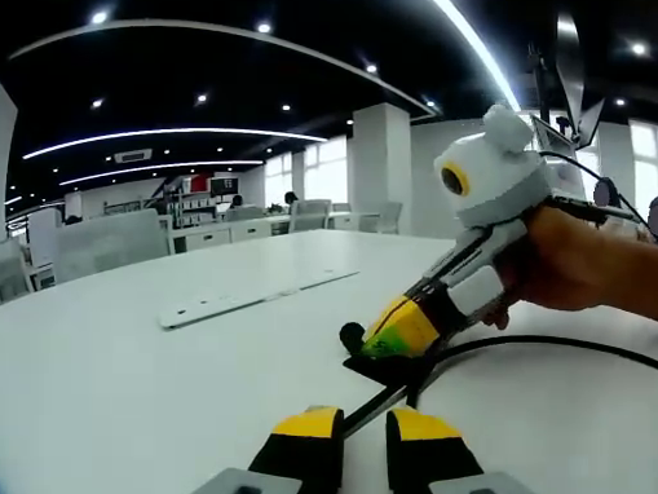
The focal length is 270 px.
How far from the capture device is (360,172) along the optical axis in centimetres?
443.2

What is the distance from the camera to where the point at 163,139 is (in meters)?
4.568

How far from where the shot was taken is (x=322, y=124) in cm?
510.2

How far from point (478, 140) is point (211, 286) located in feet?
1.219

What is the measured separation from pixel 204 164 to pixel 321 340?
272.03 inches

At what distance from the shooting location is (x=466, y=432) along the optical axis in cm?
9.5

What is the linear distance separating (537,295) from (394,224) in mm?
3499

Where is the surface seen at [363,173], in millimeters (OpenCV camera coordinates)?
(552, -1208, 4367)

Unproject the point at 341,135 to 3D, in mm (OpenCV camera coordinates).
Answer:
(229, -2411, 5539)

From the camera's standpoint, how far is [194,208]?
5201 mm

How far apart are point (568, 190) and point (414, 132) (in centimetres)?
500.2

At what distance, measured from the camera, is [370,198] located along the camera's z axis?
433.1 cm

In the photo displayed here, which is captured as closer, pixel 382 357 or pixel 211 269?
pixel 382 357

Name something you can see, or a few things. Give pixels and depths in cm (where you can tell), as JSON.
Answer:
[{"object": "flat black Velcro strap", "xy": [379, 365], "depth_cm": 16.2}, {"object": "white desk", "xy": [120, 387]}, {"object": "black charging cable", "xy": [650, 364]}, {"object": "long white power strip", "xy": [250, 300], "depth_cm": 30.0}]

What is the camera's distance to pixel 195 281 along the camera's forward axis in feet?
1.322

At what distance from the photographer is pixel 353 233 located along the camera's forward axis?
91.2 cm

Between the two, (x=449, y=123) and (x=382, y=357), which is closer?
(x=382, y=357)

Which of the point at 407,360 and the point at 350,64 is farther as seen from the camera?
the point at 350,64
